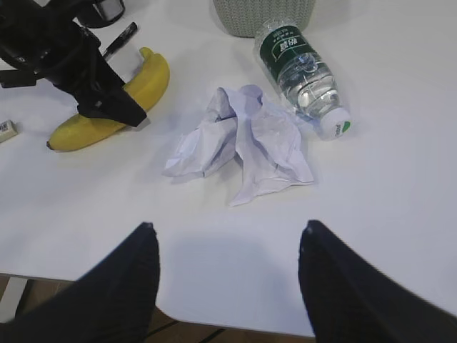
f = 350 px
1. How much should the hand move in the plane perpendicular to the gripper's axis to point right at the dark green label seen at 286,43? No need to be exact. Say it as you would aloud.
Right: eight centimetres; up: two centimetres
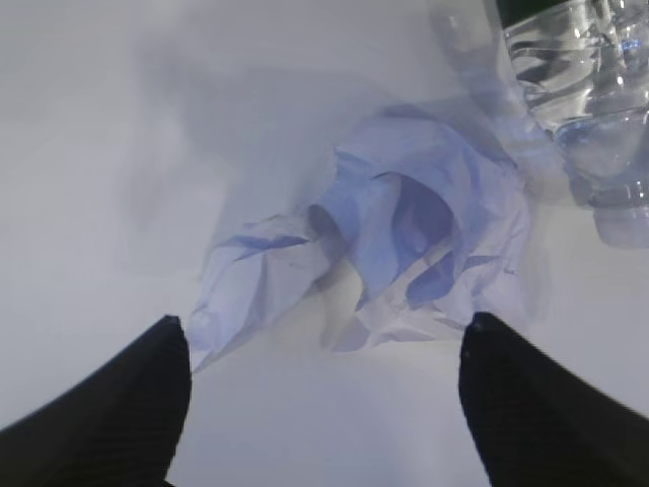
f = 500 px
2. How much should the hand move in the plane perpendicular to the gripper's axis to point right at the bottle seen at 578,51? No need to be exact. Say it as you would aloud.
Right: nine centimetres; up: six centimetres
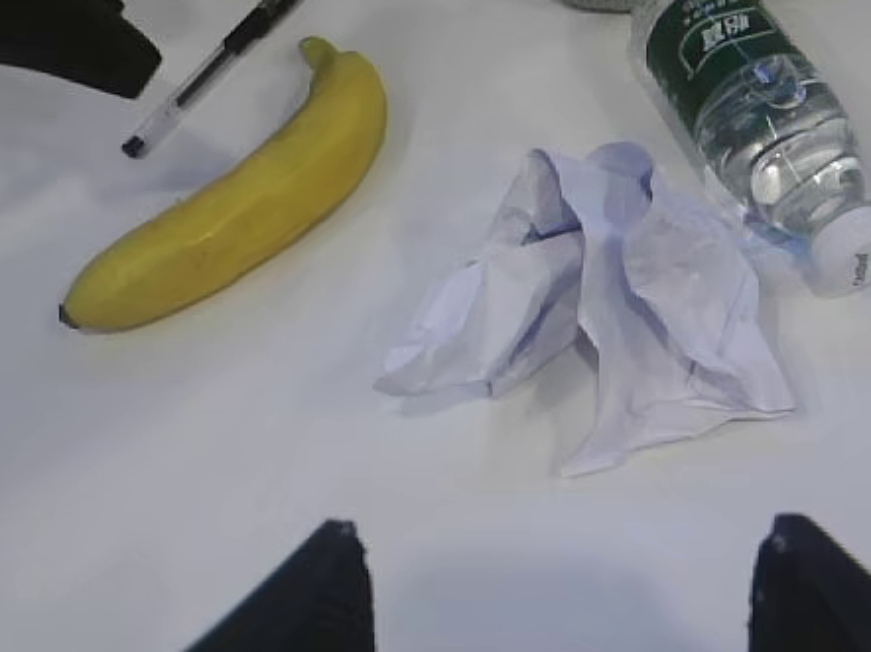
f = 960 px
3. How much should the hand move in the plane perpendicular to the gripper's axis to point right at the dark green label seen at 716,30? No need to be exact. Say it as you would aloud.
Right: eight centimetres; up: two centimetres
